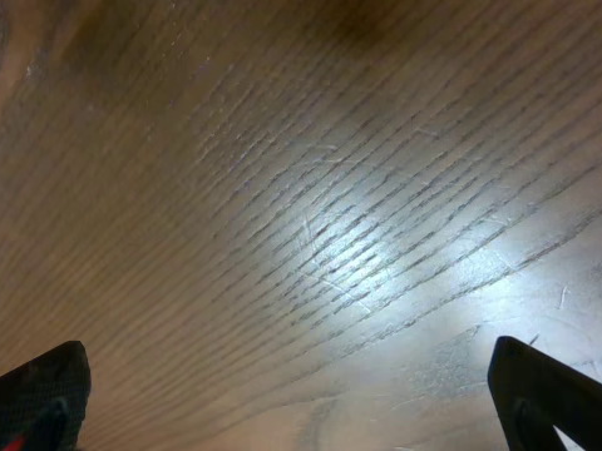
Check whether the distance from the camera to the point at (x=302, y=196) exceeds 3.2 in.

Yes

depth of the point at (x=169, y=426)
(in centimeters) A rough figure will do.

Roughly 22 cm

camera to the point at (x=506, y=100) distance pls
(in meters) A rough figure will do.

Roughly 0.13 m

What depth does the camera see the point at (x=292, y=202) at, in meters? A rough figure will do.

Roughly 0.15 m

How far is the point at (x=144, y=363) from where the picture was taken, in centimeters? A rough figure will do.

Roughly 20 cm

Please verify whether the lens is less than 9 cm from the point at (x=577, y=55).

No

